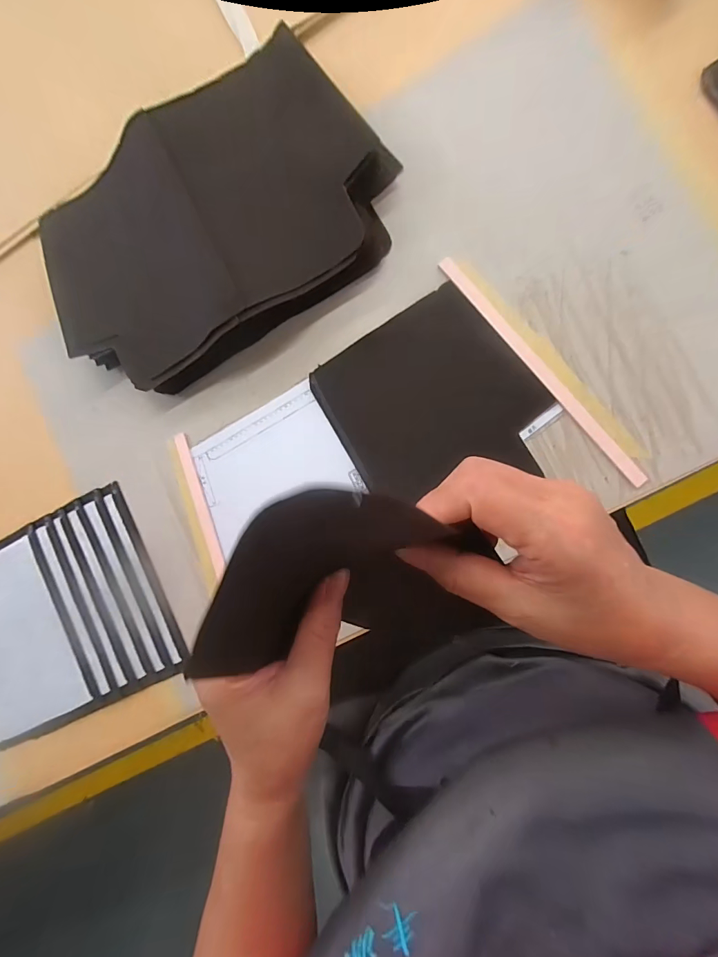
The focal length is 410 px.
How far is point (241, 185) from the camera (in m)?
0.289
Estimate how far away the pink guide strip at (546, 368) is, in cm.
29.9
